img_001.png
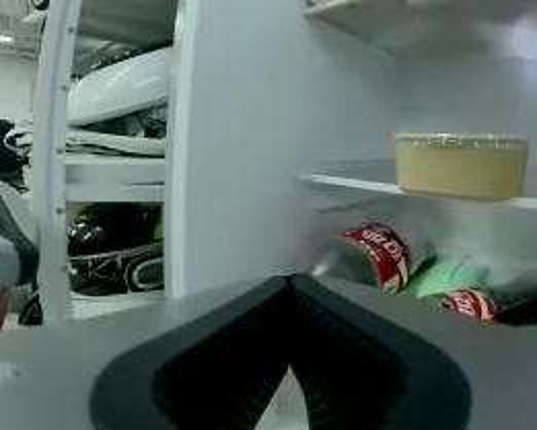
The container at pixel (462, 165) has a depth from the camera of eight inches.
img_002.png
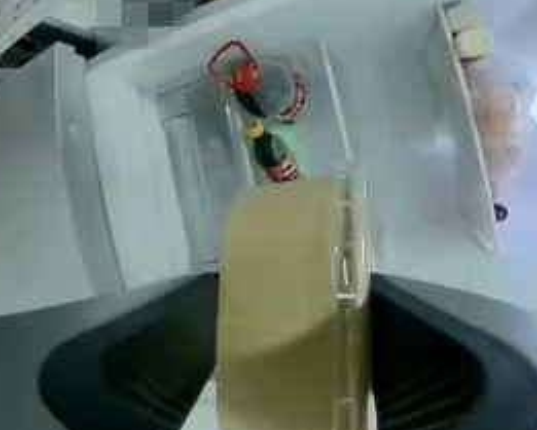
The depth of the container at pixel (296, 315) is four inches.
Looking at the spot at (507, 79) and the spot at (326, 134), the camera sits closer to the spot at (507, 79).
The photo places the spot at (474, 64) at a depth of fifteen inches.
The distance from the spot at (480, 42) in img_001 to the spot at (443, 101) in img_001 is five inches.
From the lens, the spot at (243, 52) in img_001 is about eleven inches away.
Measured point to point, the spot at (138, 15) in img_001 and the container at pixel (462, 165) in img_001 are thirty-three inches apart.
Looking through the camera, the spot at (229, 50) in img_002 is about sixteen inches away.
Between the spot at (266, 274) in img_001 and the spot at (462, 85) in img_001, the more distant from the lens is the spot at (462, 85) in img_001.
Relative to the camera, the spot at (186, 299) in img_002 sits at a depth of three inches.
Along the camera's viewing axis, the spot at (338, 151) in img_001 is sixteen inches out.
